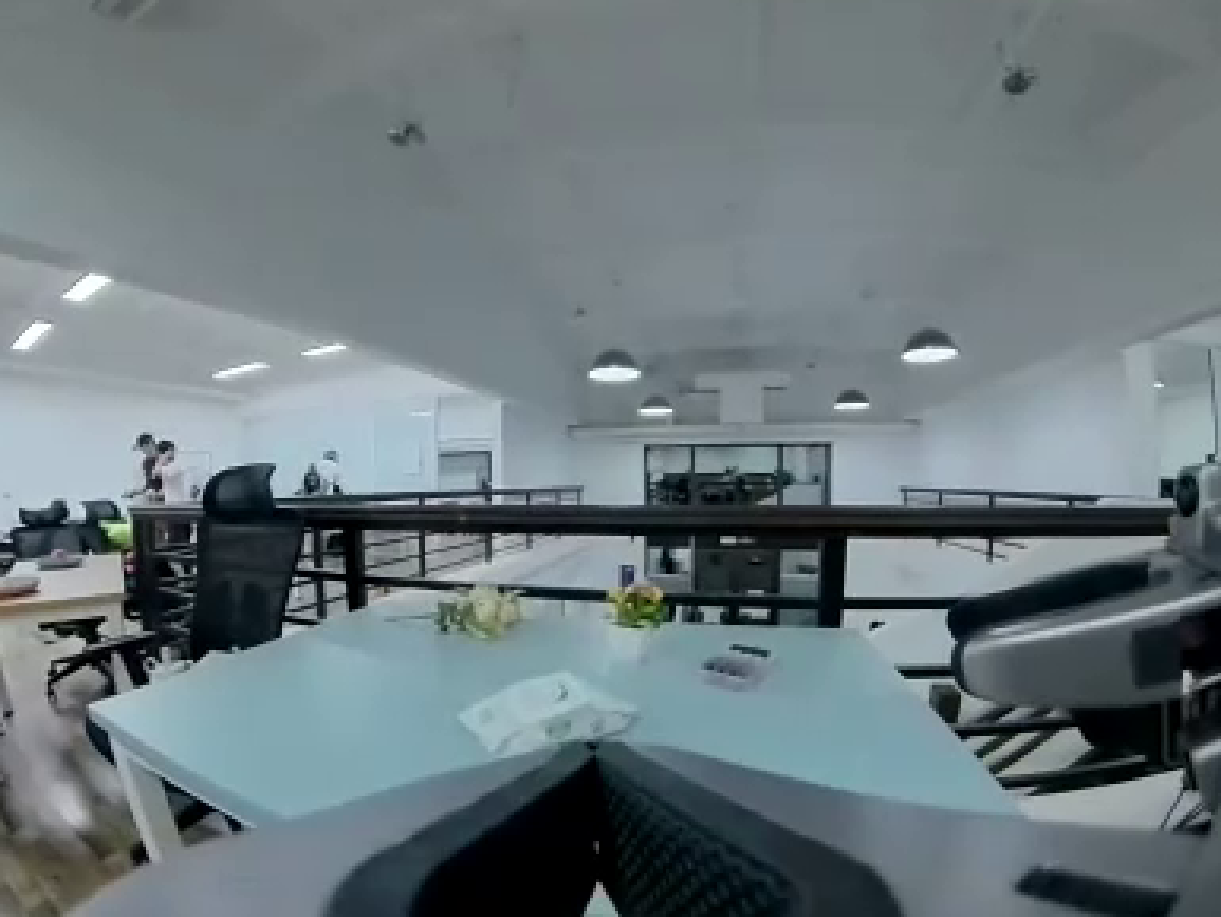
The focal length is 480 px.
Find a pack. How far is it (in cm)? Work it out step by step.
Pixel: (547, 709)
Edge pixels: (465, 726), (618, 699)
Size in the image = √((618 - 465)² + (726 - 699)²) = 155 px
Real size ≈ 19.7 cm
Distance = focal length · real size / size in the image = 480 · 19.7 / 155 = 61.0 cm
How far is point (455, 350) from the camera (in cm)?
423.9
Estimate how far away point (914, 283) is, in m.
4.051
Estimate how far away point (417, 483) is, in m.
5.183
